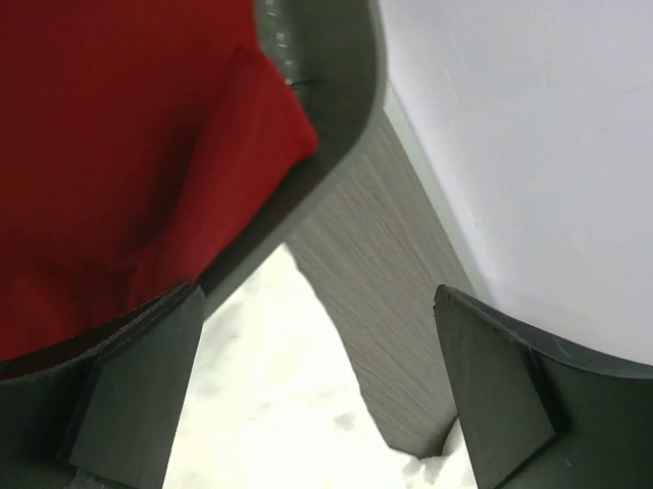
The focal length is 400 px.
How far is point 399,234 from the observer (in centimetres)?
35.0

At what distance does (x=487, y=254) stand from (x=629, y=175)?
0.18 metres

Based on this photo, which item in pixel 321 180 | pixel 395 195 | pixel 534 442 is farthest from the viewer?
pixel 395 195

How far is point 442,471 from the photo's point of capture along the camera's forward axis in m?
0.45

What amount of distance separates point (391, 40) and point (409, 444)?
1.263 feet

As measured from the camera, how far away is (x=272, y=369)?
272mm

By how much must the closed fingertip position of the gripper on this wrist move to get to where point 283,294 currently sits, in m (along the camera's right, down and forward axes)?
(-0.026, 0.014, 0.117)

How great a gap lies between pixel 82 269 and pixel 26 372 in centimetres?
12.0

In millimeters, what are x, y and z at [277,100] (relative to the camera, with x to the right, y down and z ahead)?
(-22, -64, 175)

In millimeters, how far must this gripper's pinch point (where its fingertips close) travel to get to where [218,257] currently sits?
58

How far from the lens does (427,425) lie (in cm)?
44.0

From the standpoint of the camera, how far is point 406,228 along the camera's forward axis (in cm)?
35.6

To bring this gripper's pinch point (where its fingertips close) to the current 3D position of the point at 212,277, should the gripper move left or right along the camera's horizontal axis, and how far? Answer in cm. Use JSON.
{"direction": "left", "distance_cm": 4.7}

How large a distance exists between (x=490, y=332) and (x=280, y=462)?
0.24 metres

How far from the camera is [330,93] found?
0.726 feet

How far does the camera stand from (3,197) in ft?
0.50

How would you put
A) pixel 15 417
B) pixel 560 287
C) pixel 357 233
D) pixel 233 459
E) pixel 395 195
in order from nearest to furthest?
pixel 15 417
pixel 233 459
pixel 357 233
pixel 395 195
pixel 560 287

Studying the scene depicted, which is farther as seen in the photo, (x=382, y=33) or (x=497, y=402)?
(x=382, y=33)

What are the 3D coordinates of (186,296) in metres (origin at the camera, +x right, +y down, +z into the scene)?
(-0.047, 0.017, 0.133)

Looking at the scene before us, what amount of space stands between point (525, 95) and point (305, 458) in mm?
313

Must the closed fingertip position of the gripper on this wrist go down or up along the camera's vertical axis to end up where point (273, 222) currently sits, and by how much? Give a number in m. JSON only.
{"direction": "up", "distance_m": 0.030}

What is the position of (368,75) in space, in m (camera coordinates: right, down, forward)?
(0.022, -0.092, 0.214)

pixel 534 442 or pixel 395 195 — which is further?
pixel 395 195

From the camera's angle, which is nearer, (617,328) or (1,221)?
(1,221)

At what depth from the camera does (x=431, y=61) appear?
293 mm

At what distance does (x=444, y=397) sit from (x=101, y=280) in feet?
1.31

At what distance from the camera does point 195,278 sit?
0.17 metres
